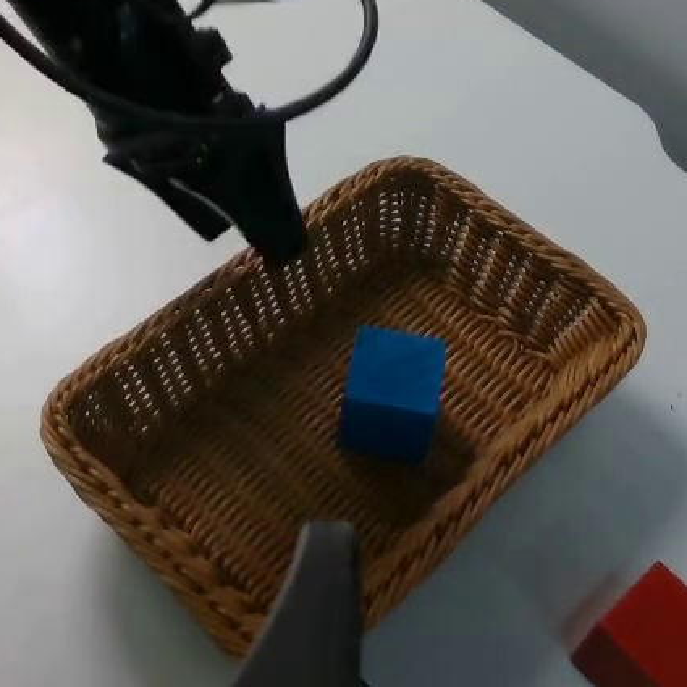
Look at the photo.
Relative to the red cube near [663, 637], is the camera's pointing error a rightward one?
No
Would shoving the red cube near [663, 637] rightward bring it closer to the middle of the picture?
No
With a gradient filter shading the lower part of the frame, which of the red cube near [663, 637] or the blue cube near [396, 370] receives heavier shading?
The red cube
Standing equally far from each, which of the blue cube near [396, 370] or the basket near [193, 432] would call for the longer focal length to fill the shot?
The blue cube
